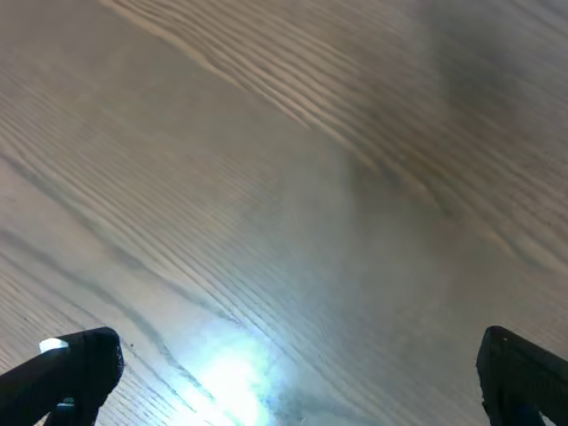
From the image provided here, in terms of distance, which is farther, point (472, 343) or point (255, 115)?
point (255, 115)

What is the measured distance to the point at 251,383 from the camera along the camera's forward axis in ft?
1.109

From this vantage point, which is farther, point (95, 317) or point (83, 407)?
point (95, 317)

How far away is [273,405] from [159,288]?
0.483ft

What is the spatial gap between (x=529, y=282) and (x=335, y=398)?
0.193 metres

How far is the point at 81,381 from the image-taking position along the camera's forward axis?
8.6 cm

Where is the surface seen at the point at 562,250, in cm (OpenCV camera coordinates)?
(23.7, 3.2, 32.3)

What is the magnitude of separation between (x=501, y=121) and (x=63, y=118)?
1.389ft

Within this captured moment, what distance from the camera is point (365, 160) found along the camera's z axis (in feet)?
1.152

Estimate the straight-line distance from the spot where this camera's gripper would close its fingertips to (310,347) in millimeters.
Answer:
257

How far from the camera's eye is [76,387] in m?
0.084

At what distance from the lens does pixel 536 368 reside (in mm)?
72

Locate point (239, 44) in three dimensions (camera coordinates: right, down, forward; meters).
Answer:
(-0.044, -0.167, 0.379)

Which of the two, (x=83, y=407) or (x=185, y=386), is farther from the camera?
(x=185, y=386)

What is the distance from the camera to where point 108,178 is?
1.235 ft

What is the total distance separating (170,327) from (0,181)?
23.5 centimetres

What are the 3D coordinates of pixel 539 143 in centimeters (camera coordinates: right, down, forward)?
(22.5, -6.1, 33.6)

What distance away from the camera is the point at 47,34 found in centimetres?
40.6

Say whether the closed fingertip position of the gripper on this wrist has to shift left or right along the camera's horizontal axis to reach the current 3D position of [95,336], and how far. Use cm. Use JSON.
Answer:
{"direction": "left", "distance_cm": 4.5}

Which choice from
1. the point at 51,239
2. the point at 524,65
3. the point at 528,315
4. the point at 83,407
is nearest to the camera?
the point at 83,407

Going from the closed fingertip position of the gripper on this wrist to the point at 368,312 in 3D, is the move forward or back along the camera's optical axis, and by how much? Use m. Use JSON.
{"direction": "forward", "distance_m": 0.239}

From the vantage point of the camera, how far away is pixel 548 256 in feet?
1.062

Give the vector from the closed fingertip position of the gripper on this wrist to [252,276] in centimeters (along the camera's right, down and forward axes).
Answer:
(-2.8, 2.4, 25.4)

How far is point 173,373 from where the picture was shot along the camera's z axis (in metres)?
0.347

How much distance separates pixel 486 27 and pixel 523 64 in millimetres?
48

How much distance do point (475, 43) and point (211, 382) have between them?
393 mm

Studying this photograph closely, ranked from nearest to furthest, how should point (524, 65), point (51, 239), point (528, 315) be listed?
point (528, 315), point (524, 65), point (51, 239)
